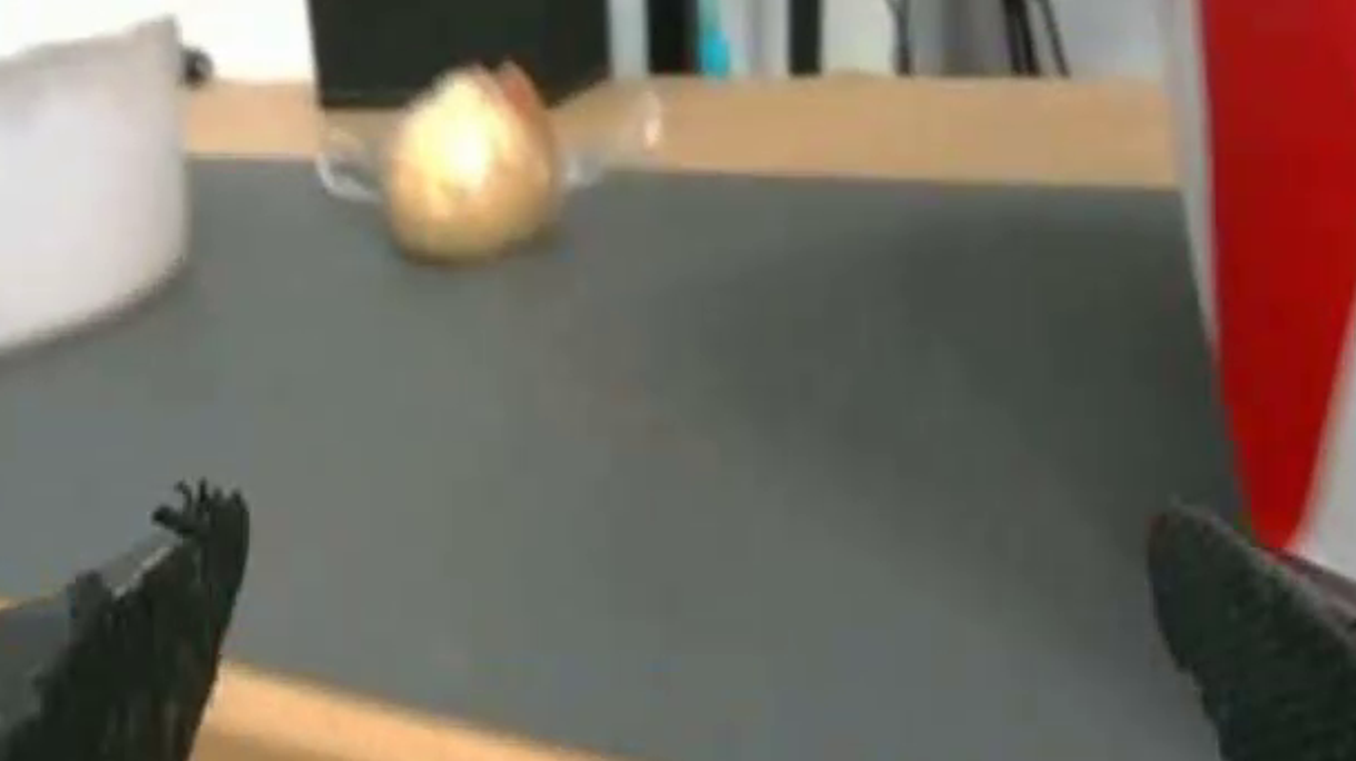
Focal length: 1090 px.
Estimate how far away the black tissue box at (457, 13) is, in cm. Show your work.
True span ≈ 22.9 cm
Endpoints: (310, 23), (607, 3)
Span in the image = √((607 - 310)² + (23 - 3)²) = 298 px
Depth = focal length · true span / span in the image = 1090 · 22.9 / 298 = 83.8 cm
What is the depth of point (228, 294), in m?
0.518
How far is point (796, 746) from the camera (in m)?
0.246
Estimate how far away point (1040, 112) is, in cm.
66.8
